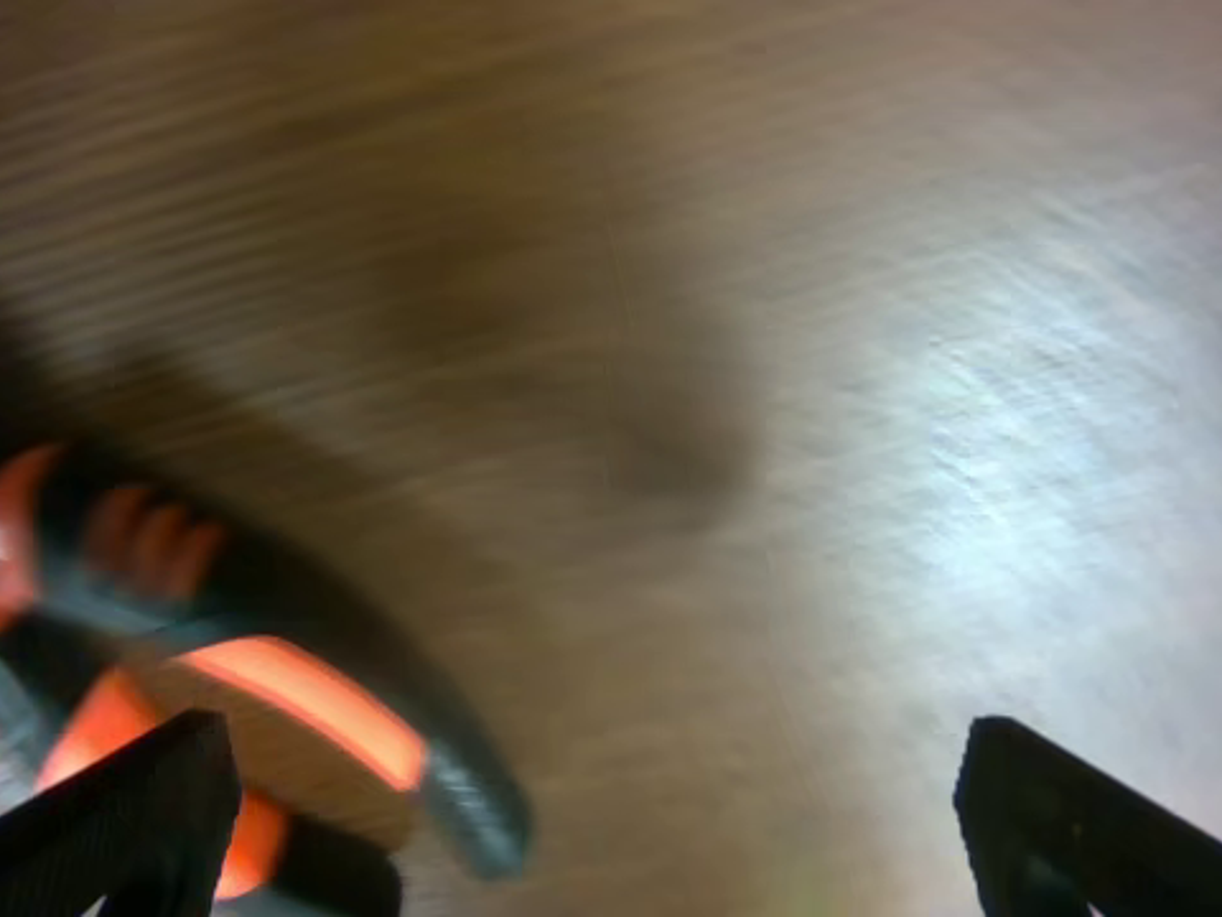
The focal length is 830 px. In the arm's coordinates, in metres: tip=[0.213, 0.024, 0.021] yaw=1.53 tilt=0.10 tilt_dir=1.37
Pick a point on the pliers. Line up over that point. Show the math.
Pliers: pixel (126, 559)
Going straight down, the gripper lands at: (573, 589)
Error right in the picture: about -0.056 m
Error up in the picture: about 0.018 m
Picture right, in the arm's axes = (cos(yaw), sin(yaw)) = (cos(1.53), sin(1.53)) = (0.041, 0.999)
Picture up, in the arm's axes = (-sin(yaw), cos(yaw)) = (-0.999, 0.041)
Move = error right * picture right + error up * picture up = -0.056 * (0.041, 0.999) + 0.018 * (-0.999, 0.041) = (-0.020, -0.055) m
Goal = tip + move = (0.213, 0.024) + (-0.020, -0.055) = (0.193, -0.031) m
Distance to move = sqrt((-0.020)^2 + (-0.055)^2) = 0.059 m
Already lined up (within 0.02 m)? 0.059 >= 0.02, so no
